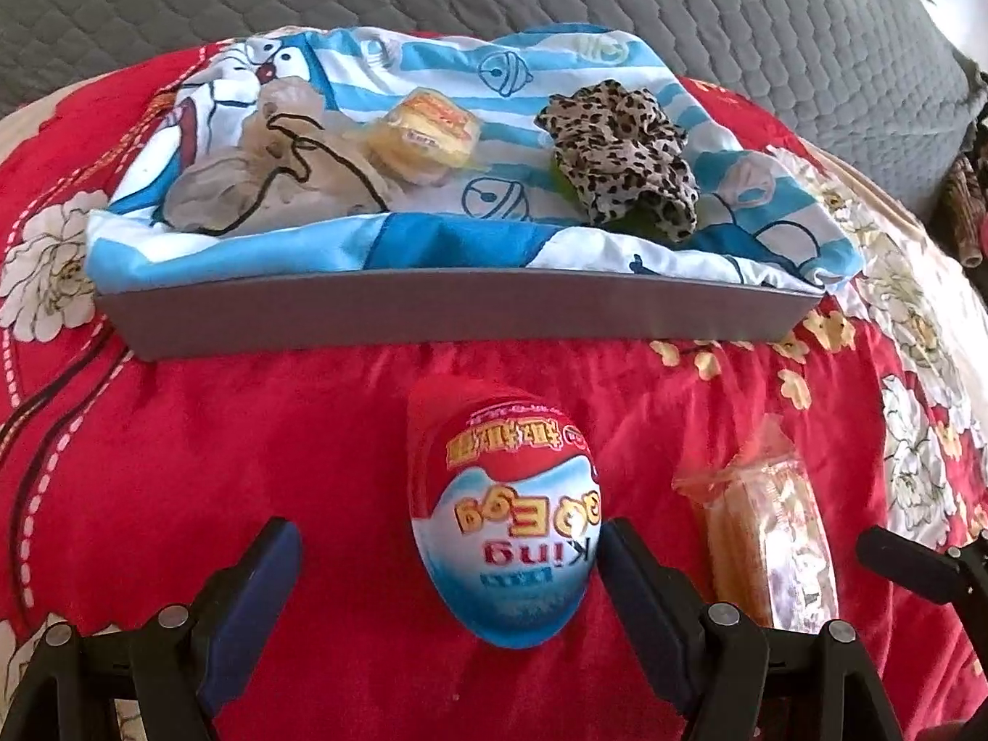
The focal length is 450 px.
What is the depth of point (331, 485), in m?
0.13
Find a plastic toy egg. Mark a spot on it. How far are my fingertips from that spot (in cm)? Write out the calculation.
Where the fingertips would meet: at (452, 519), depth ~ 13.1 cm
Plastic toy egg: at (502, 480), depth ~ 9.7 cm
Forward = object depth - fingertip depth = 9.7 - 13.1 = -3.4 cm
Right of the fingertips ~ 1.1 cm
Down from the fingertips ~ -1.8 cm
Straight-line distance = sqrt(forward**2 + right**2 + down**2) = sqrt((-3.4)**2 + 1.1**2 + (-1.8)**2) = 4.0 cm
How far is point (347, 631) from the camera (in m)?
0.11
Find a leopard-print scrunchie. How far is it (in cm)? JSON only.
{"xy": [619, 149], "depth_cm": 15.1}
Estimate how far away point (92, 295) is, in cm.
15.1
